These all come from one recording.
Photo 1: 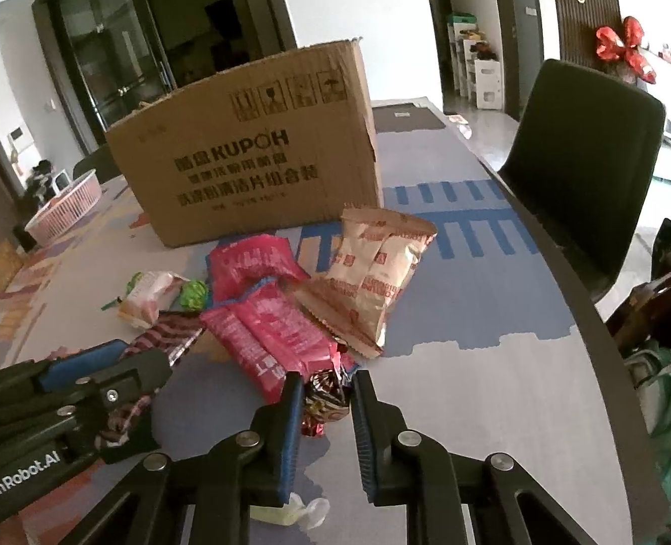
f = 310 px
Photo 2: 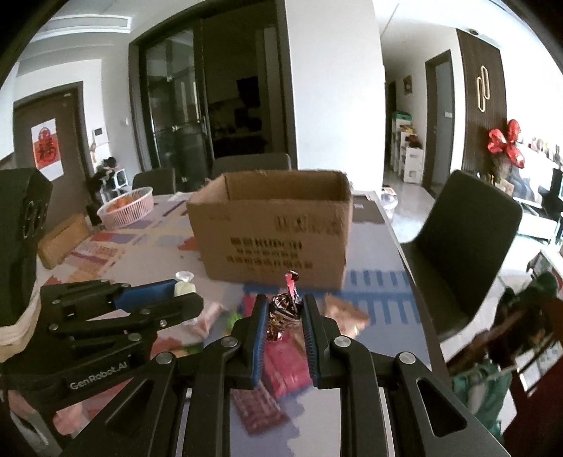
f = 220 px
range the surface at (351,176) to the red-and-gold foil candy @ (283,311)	144.8 cm.
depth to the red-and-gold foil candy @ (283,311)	11.8 cm.
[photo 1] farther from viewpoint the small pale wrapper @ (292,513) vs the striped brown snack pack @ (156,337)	The striped brown snack pack.
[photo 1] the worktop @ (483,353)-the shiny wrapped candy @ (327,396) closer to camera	The shiny wrapped candy.
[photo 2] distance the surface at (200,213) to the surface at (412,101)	420.6 cm.
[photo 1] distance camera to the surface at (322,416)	11.8 cm.
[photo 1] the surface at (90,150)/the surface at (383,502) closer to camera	The surface at (383,502).
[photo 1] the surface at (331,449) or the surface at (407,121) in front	The surface at (331,449).
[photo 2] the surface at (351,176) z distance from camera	140.1 cm.
